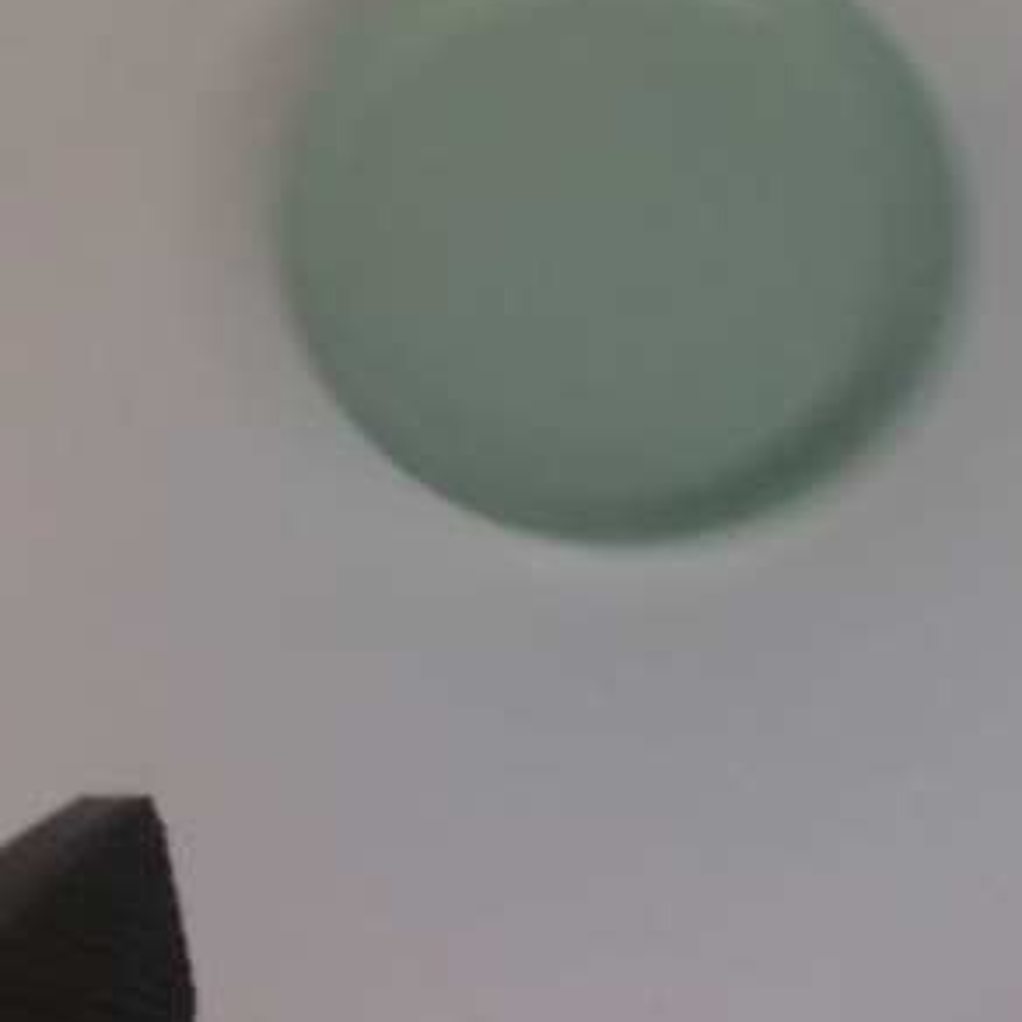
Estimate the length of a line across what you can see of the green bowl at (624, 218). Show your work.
True size ≈ 19.2 cm
Opposite edges: (278, 224), (964, 224)
Apparent size = 964 − 278 = 686 px
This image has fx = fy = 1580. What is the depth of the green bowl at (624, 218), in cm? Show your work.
Depth = focal length × true size / apparent size = 1580 × 19.2 / 686 = 44.2 cm
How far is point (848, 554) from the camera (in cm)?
43.5
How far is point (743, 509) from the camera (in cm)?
43.0
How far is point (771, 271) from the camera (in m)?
0.449
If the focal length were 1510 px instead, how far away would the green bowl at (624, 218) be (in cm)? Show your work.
Depth = focal length × true size / apparent size = 1510 × 19.2 / 686 = 42.3 cm
